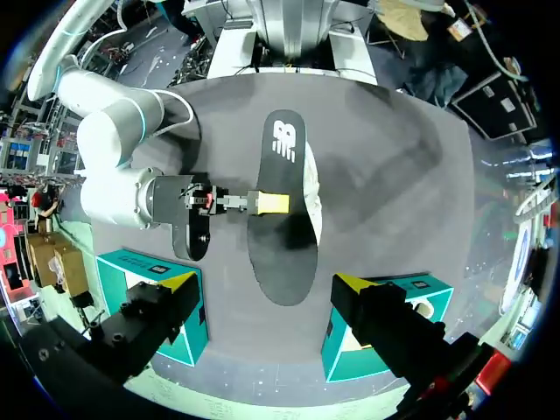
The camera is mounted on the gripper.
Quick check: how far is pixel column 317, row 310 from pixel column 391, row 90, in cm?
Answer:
74.9 cm
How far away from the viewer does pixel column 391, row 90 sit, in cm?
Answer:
43.2 cm
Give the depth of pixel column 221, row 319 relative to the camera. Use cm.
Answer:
50.0 cm
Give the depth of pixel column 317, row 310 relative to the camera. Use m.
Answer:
0.479 m
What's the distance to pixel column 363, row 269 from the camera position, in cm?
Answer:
46.6 cm
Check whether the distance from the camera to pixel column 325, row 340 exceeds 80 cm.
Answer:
No
